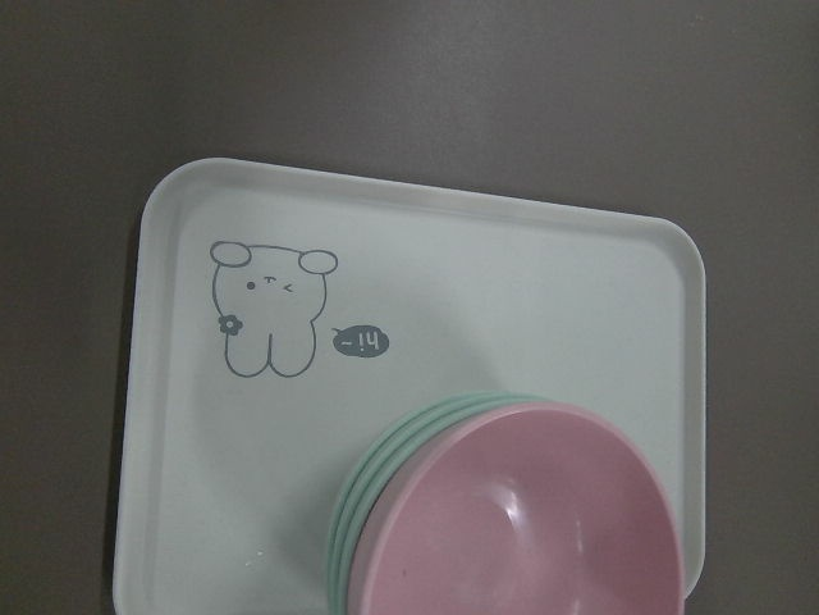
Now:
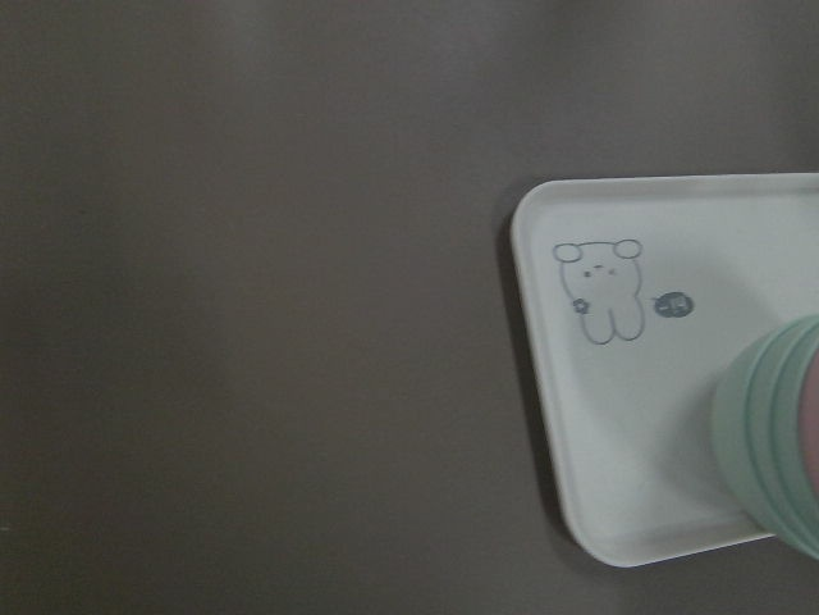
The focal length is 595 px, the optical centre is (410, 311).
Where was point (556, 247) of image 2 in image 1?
[216, 244]
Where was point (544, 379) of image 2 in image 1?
[142, 409]
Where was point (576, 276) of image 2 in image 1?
[235, 285]
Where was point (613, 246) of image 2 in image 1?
[299, 256]
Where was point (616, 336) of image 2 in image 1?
[269, 369]
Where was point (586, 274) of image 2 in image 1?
[250, 286]
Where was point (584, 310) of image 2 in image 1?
[233, 330]
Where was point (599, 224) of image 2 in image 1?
[286, 225]
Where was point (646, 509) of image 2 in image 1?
[250, 589]
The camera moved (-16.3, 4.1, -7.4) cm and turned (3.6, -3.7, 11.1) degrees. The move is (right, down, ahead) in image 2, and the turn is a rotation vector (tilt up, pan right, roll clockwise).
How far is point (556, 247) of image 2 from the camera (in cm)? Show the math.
In image 1: (216, 244)
Lens distortion: small
Without the rotation = (216, 244) rotated by (-3.6, 3.7, -11.1) degrees = (253, 316)
Shift in x = 253 - 556 = -303 px
Pixels from centre = 253 - 410 = -157 px
Depth = (focal length × move right - pixels from centre × move ahead) / shift = (595 × (-16.3) - (-157) × (-7.4)) / (-303) = (-9698.5 - 1161.8) / (-303) = -10860.3 / (-303) = 35.8 cm
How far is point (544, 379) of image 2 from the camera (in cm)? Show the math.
In image 1: (142, 409)
Lens distortion: small
Without the rotation = (142, 409) rotated by (-3.6, 3.7, -11.1) degrees = (210, 490)
Shift in x = 210 - 544 = -334 px
Pixels from centre = 210 - 410 = -200 px
Depth = (focal length × move right - pixels from centre × move ahead) / shift = (595 × (-16.3) - (-200) × (-7.4)) / (-334) = (-9698.5 - 1480) / (-334) = -11178.5 / (-334) = 33.5 cm
